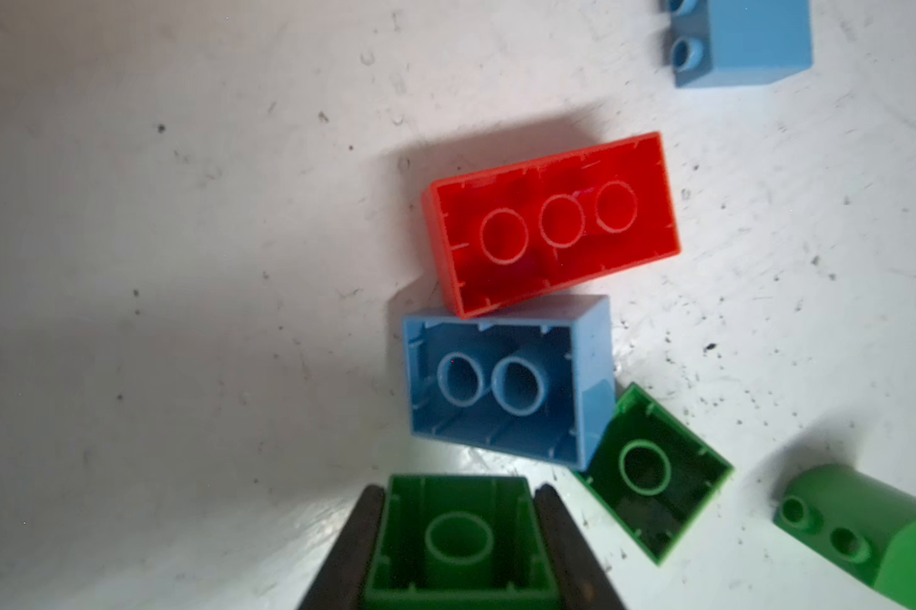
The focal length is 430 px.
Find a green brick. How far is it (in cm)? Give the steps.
Location: (419, 603)
Edges: (372, 562), (549, 562)
Size in the image = 549 - 372 = 177 px
Real size ~ 3.1 cm
Depth = focal length * real size / size in the image = 430 * 3.1 / 177 = 7.5 cm
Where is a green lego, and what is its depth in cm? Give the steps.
Location: (878, 532)
Edges: (850, 573), (889, 486)
Size in the image = sqrt((889 - 850)**2 + (573 - 486)**2) = 95 px
Real size ~ 3.1 cm
Depth = focal length * real size / size in the image = 430 * 3.1 / 95 = 14.0 cm
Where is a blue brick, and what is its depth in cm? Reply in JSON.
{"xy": [512, 376], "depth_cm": 10.6}
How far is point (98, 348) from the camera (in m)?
0.11
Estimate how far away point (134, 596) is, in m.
0.11
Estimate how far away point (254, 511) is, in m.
0.12
